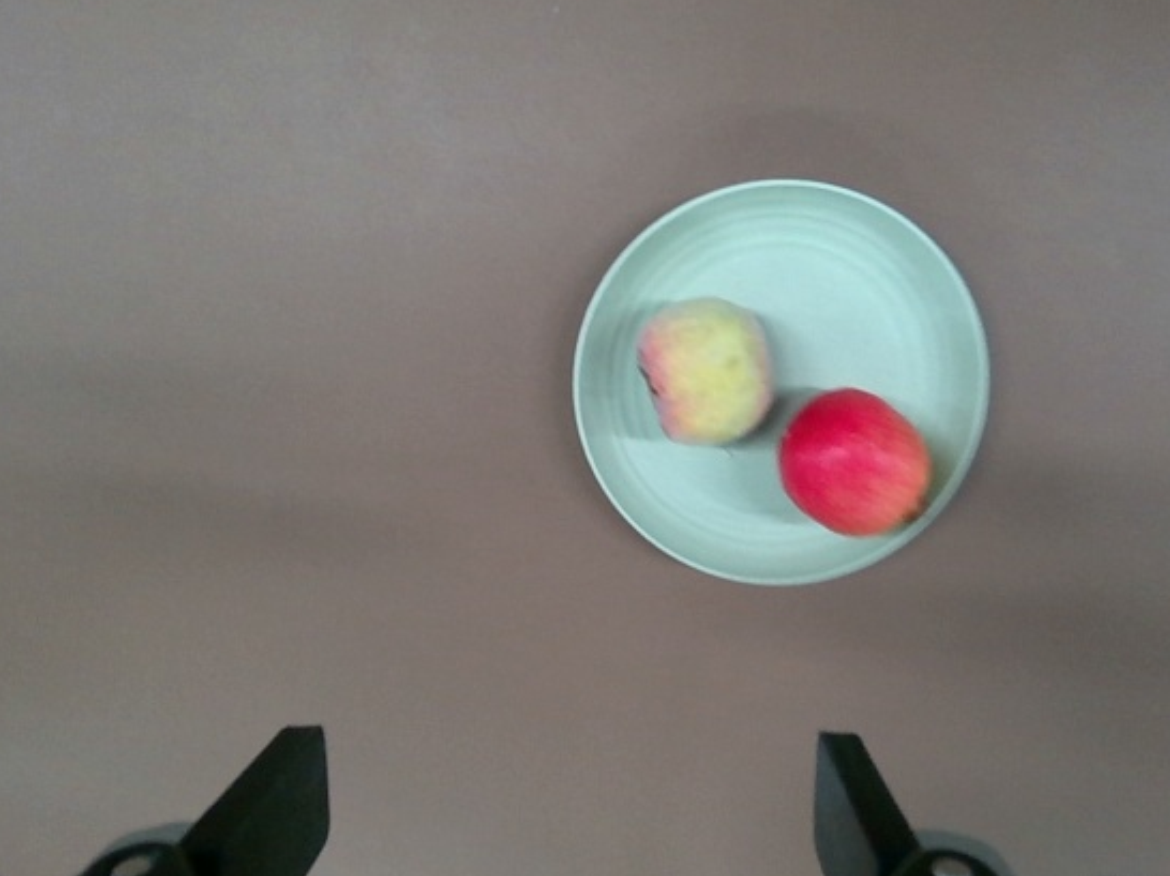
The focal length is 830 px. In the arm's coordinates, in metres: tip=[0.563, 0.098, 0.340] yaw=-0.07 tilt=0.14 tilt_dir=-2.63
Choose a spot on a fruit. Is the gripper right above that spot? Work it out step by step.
Fruit: at (856, 463)
Going straight down, the gripper lands at: (677, 442)
Offset right in the picture ≈ 0.092 m
Offset up in the picture ≈ 0.003 m
Picture right, in the arm's axes = (cos(yaw), sin(yaw)) = (cos(-0.07), sin(-0.07)) = (0.998, -0.070)
Picture up, in the arm's axes = (-sin(yaw), cos(yaw)) = (0.070, 0.998)
Move = offset right · picture right + offset up · picture up = 0.092 · (0.998, -0.070) + 0.003 · (0.070, 0.998) = (0.092, -0.003) m
Goal = tip + move = (0.563, 0.098) + (0.092, -0.003) = (0.655, 0.095) m
Distance to move = √(0.092² + (-0.003)²) = 0.092 m
Lined up (within 0.02 m)? 0.092 ≥ 0.02, so no
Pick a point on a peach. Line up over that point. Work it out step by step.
Peach: at (708, 367)
Going straight down, the gripper lands at: (677, 442)
Offset right in the picture ≈ 0.019 m
Offset up in the picture ≈ 0.051 m
Picture right, in the arm's axes = (cos(yaw), sin(yaw)) = (cos(-0.07), sin(-0.07)) = (0.998, -0.070)
Picture up, in the arm's axes = (-sin(yaw), cos(yaw)) = (0.070, 0.998)
Move = offset right · picture right + offset up · picture up = 0.019 · (0.998, -0.070) + 0.051 · (0.070, 0.998) = (0.023, 0.050) m
Goal = tip + move = (0.563, 0.098) + (0.023, 0.050) = (0.586, 0.148) m
Distance to move = √(0.023² + 0.050²) = 0.055 m
Lined up before moving (within 0.02 m)? 0.055 ≥ 0.02, so no
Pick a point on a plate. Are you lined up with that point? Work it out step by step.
Plate: at (864, 253)
Going straight down, the gripper lands at: (677, 442)
Offset right in the picture ≈ 0.103 m
Offset up in the picture ≈ 0.106 m
Picture right, in the arm's axes = (cos(yaw), sin(yaw)) = (cos(-0.07), sin(-0.07)) = (0.998, -0.070)
Picture up, in the arm's axes = (-sin(yaw), cos(yaw)) = (0.070, 0.998)
Move = offset right · picture right + offset up · picture up = 0.103 · (0.998, -0.070) + 0.106 · (0.070, 0.998) = (0.110, 0.099) m
Goal = tip + move = (0.563, 0.098) + (0.110, 0.099) = (0.673, 0.197) m
Distance to move = √(0.110² + 0.099²) = 0.148 m
Lined up (within 0.02 m)? 0.148 ≥ 0.02, so no
